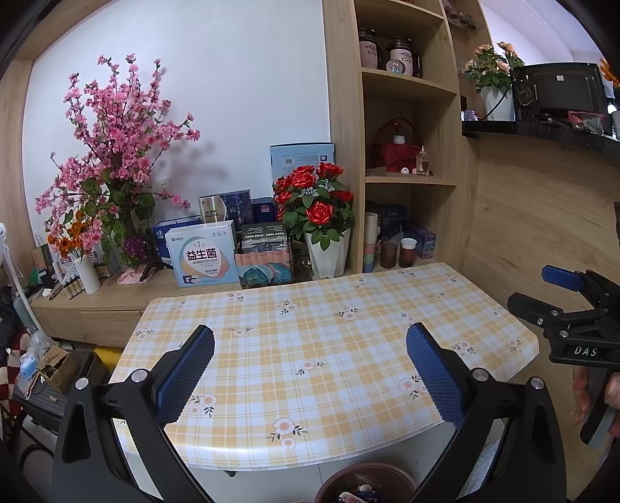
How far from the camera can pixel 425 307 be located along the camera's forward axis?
0.662 metres

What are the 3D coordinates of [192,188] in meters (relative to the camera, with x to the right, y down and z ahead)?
(-0.548, -0.325, 0.994)

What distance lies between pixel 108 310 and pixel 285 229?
2.858 feet

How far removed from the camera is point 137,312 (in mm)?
763

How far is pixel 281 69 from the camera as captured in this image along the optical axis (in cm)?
82.1

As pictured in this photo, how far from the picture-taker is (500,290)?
0.712 meters

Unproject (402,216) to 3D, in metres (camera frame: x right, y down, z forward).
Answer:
(0.464, -0.202, 1.108)

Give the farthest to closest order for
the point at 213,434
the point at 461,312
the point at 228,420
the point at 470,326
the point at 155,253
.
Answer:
the point at 155,253, the point at 461,312, the point at 470,326, the point at 228,420, the point at 213,434

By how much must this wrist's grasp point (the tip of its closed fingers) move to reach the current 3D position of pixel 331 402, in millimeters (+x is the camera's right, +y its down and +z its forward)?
(45, 253, 276)

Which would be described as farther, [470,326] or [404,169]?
[404,169]

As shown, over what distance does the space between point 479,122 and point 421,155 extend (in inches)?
11.21

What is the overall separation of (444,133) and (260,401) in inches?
43.10

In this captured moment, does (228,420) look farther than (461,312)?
No

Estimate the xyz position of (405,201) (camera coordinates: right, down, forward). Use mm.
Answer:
(497, -286, 1129)

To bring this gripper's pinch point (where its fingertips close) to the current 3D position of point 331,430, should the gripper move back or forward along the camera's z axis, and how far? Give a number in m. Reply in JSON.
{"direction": "forward", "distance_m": 0.217}

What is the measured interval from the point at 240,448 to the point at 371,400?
10.62 inches

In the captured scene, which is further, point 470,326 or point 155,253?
point 155,253

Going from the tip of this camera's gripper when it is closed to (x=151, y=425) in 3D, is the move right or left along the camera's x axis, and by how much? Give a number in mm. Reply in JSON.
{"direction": "left", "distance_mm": 45}

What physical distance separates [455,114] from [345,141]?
470 millimetres

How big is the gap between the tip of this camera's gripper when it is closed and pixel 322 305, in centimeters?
59.4

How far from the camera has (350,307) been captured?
2.277 ft

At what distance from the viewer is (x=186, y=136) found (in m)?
0.734

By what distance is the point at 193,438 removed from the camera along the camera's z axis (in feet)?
1.030

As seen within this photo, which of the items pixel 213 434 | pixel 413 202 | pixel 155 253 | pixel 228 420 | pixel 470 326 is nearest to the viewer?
pixel 213 434

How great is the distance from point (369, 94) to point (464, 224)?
69.2 cm

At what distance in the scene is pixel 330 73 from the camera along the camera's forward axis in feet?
2.652

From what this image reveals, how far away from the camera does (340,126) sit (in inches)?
32.44
